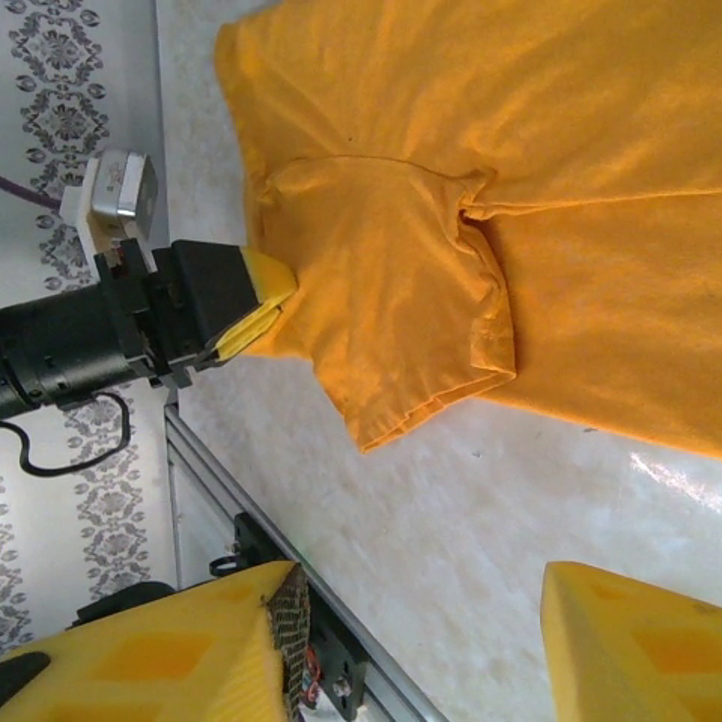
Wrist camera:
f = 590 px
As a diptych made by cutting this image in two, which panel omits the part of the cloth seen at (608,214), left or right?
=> left
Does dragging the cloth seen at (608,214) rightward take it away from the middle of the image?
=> yes
